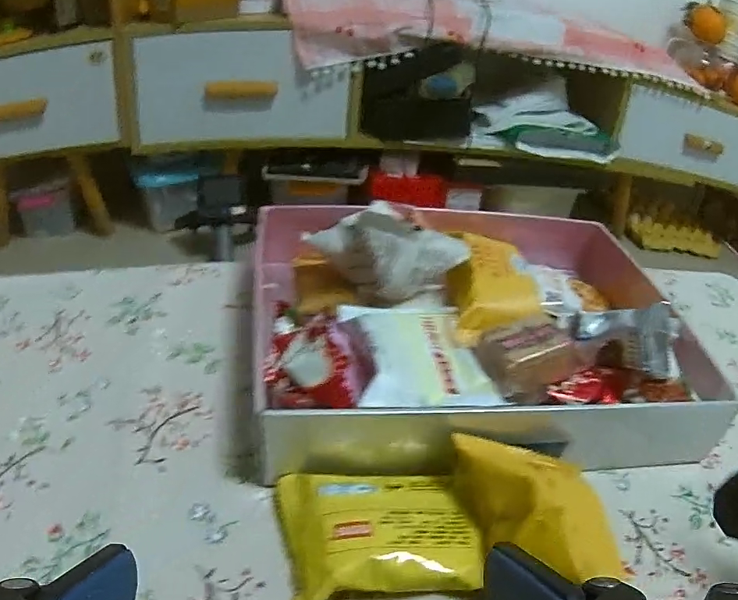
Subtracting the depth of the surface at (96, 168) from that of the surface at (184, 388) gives -712 millimeters.
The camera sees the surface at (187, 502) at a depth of 236 millimeters.
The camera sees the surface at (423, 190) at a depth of 1094 millimeters.
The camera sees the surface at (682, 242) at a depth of 1284 millimeters.
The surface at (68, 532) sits 214 millimeters from the camera.
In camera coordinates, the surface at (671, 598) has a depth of 212 millimeters.
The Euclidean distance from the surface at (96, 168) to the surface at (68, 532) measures 951 millimeters.
